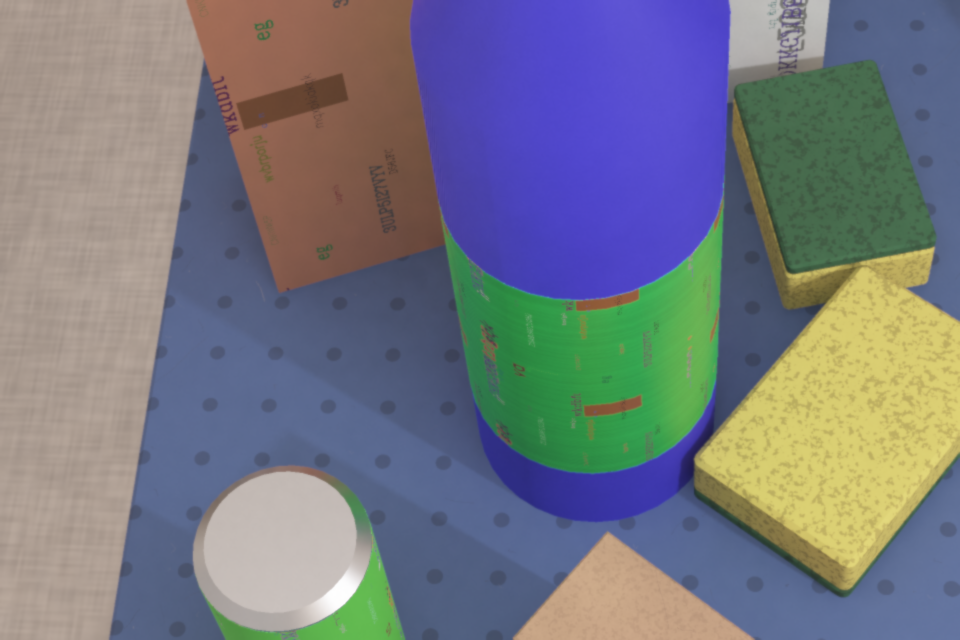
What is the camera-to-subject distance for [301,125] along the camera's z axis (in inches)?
27.88

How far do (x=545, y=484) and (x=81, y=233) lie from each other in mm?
1207

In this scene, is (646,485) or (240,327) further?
(240,327)

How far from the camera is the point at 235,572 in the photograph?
585mm

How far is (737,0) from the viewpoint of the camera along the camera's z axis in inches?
30.13

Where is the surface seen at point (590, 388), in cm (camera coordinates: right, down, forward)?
(3.5, 2.2, 64.5)

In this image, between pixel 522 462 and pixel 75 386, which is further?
pixel 75 386

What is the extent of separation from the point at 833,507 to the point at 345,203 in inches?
8.32

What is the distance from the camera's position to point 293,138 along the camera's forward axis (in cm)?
71.3

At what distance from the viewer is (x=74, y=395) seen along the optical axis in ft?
5.777

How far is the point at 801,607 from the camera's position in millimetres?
708

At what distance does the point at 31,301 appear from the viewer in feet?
5.953

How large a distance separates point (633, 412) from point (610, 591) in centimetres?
6.2

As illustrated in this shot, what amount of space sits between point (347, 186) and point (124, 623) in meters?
0.178

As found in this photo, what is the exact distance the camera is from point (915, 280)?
76.5 cm

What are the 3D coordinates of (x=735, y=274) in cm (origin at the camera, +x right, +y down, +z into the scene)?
(9.9, -1.8, 78.0)

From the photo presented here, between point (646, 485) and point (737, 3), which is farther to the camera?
point (737, 3)

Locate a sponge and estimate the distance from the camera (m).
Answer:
[842, 433], 0.709 m
